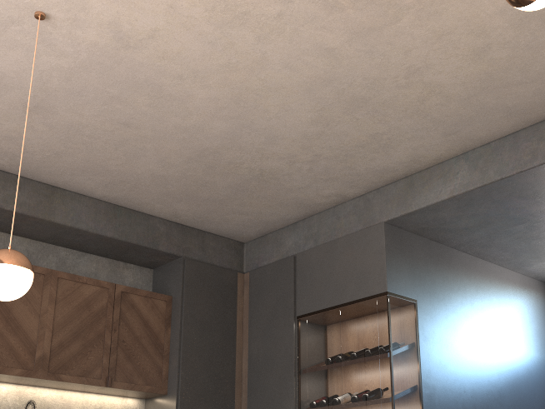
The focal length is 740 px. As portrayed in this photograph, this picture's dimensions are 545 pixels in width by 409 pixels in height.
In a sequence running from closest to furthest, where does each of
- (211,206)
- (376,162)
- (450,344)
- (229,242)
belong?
(376,162)
(450,344)
(211,206)
(229,242)

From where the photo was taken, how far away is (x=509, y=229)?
584cm

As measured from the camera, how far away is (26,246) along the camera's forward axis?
6054 millimetres

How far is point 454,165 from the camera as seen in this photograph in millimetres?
5331

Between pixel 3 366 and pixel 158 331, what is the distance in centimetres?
138

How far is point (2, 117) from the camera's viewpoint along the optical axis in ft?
16.0

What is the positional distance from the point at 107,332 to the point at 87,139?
1.68 meters

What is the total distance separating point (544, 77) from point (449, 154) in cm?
104

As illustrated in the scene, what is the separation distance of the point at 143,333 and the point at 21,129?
2038mm

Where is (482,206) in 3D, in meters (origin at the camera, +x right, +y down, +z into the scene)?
(1.55, 0.02, 5.43)

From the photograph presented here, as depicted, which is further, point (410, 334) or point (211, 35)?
point (410, 334)

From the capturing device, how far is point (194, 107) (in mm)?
4751

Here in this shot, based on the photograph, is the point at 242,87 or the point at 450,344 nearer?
the point at 242,87

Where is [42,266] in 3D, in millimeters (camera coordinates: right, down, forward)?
(-1912, 515, 6097)

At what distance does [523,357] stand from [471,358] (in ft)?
2.69

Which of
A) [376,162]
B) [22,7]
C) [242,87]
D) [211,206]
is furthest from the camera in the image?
[211,206]

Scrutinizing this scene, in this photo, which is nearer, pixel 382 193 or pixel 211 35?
pixel 211 35

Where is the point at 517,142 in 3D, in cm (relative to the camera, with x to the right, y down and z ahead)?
(164, -41, 498)

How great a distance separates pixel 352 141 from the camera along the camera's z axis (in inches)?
203

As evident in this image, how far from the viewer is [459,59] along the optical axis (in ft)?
14.0

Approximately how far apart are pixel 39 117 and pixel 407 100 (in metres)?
2.37

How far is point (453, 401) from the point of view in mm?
5632

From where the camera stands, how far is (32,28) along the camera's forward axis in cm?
401
